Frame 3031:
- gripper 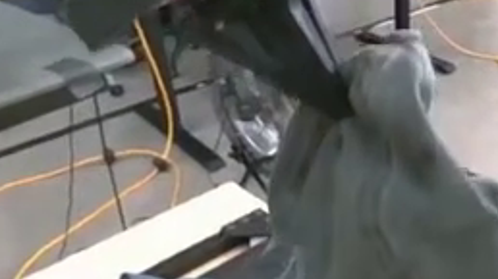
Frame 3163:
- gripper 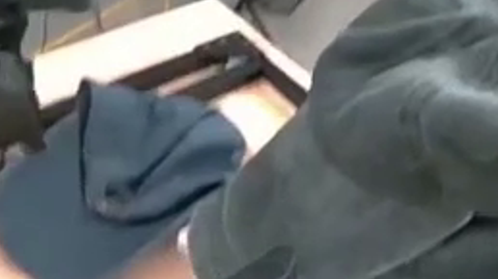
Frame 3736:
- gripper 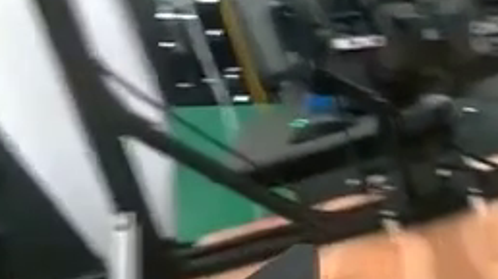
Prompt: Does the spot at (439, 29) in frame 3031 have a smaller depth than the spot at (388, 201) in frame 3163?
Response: No.

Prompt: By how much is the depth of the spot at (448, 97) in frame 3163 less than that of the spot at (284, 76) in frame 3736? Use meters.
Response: 4.10 metres.

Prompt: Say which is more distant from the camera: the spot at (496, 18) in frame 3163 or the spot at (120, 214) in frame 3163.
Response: The spot at (120, 214) in frame 3163.

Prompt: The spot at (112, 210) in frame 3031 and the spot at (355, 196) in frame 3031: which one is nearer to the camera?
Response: The spot at (355, 196) in frame 3031.

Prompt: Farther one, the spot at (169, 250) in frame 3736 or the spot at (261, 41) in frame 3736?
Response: The spot at (261, 41) in frame 3736.

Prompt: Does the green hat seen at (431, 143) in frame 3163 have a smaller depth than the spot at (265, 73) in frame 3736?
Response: Yes.

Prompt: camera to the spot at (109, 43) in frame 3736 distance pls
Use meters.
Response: Approximately 4.23 metres.

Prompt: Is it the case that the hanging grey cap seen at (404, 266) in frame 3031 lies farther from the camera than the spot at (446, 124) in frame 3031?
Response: No.

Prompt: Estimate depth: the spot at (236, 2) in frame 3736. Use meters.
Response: Approximately 4.32 metres.

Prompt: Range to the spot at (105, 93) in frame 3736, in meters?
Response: Approximately 0.79 metres.

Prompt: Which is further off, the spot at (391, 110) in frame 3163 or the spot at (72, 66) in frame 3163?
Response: The spot at (72, 66) in frame 3163.

